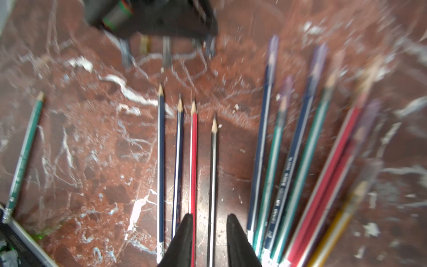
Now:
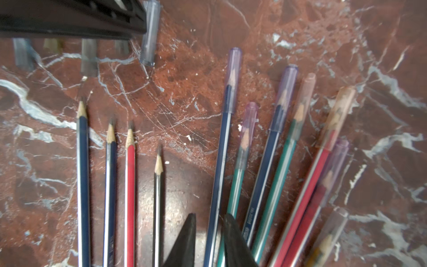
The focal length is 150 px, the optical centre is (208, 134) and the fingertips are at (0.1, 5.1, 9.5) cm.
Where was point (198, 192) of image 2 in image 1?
[245, 148]
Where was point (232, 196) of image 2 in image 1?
[272, 150]
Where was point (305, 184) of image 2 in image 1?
[337, 139]
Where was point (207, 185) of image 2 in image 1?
[252, 142]
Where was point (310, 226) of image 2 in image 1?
[343, 174]
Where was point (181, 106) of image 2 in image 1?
[230, 84]
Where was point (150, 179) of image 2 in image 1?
[208, 138]
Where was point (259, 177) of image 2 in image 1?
[295, 134]
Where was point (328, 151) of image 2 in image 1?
[359, 110]
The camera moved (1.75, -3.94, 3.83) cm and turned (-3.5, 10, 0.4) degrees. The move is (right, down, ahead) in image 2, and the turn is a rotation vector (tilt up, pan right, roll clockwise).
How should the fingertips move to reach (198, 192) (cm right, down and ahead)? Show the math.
Match in image 1: (245, 148)
Lens distortion: small
Without the rotation = (245, 148) rotated by (3.5, -10, -0.4) degrees = (218, 138)
Disparity in y = 138 - 192 = -54 px
Pixels from centre = 138 - 134 = 4 px
Depth = (focal length * move down - pixels from centre * move ahead) / disparity = (150 * (-3.94) - 4 * 3.83) / (-54) = (-591 - 15.32) / (-54) = -606.32 / (-54) = 11.2 cm
Right of the camera ~ -0.7 cm
Down from the camera ~ 4.1 cm
Offset = (right, down, depth) - fingertips = (-0.7, 4.1, 11.2) - (0.1, 5.1, 9.5) = (-0.8, -1.0, 1.7) cm
Between the fingers? no
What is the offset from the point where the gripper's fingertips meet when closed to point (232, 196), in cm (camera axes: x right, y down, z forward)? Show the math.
Match in image 1: (272, 150)
Lens distortion: small
Without the rotation = (272, 150) rotated by (3.5, -10, -0.4) degrees = (243, 140)
Disparity in y = 140 - 196 = -56 px
Pixels from centre = 140 - 134 = 6 px
Depth = (focal length * move down - pixels from centre * move ahead) / disparity = (150 * (-3.94) - 6 * 3.83) / (-56) = (-591 - 22.98) / (-56) = -613.98 / (-56) = 11.0 cm
Right of the camera ~ 1.7 cm
Down from the camera ~ 4.2 cm
Offset = (right, down, depth) - fingertips = (1.7, 4.2, 11.0) - (0.1, 5.1, 9.5) = (1.6, -0.9, 1.5) cm
Between the fingers? no
